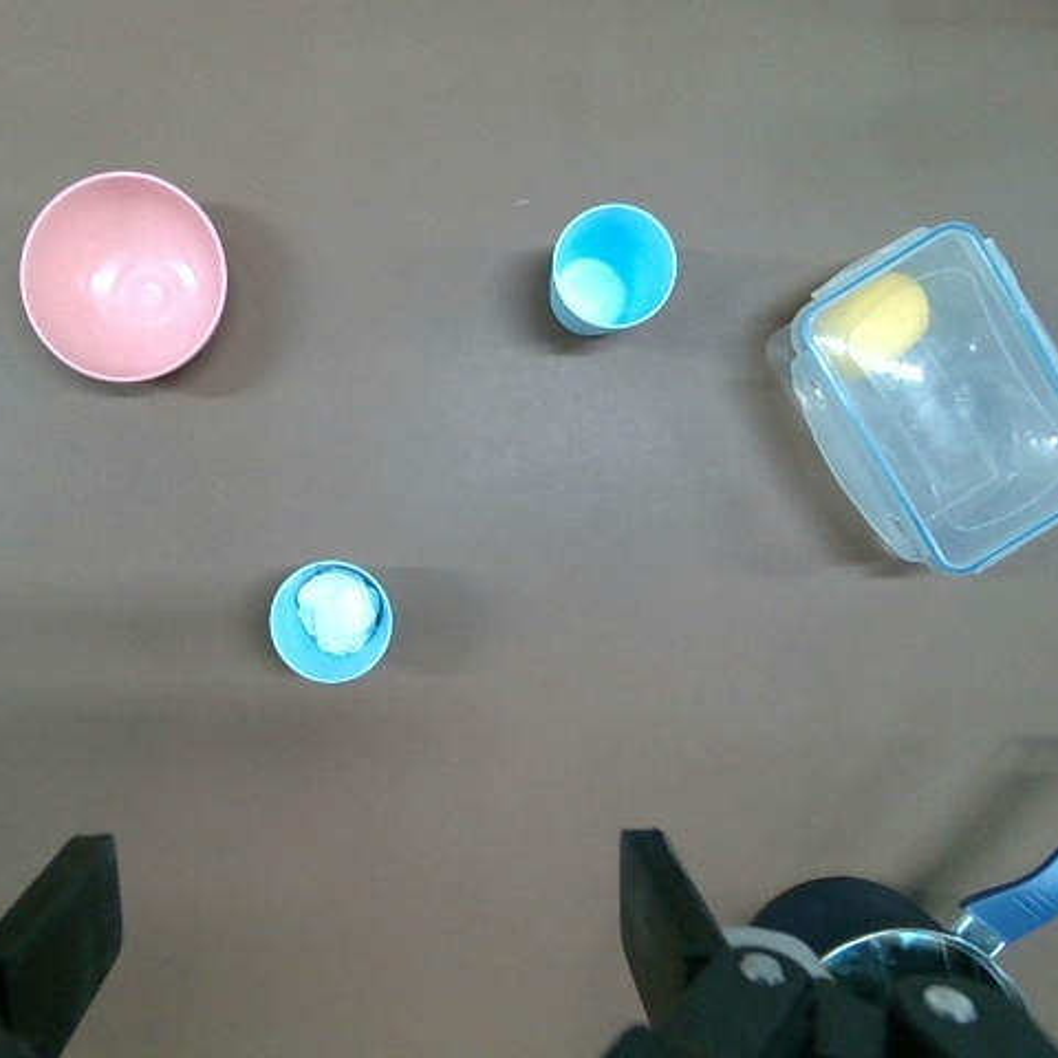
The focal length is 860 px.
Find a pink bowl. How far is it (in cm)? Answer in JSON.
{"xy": [122, 254], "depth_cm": 57.7}
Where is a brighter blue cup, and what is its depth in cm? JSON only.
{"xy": [616, 254], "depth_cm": 57.8}
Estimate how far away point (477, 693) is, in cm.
61.3
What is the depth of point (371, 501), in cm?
60.6
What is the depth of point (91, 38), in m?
0.588
